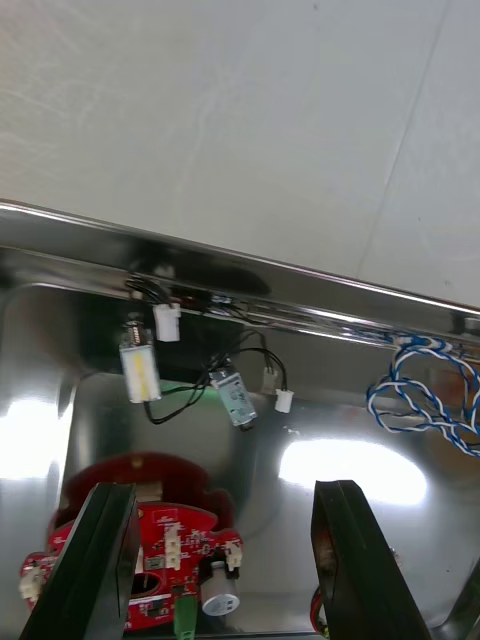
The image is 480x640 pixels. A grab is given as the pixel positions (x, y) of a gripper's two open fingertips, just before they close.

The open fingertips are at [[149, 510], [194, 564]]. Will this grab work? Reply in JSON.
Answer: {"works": false, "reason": "slips"}

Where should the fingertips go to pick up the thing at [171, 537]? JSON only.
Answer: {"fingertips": [[138, 544], [208, 535]]}

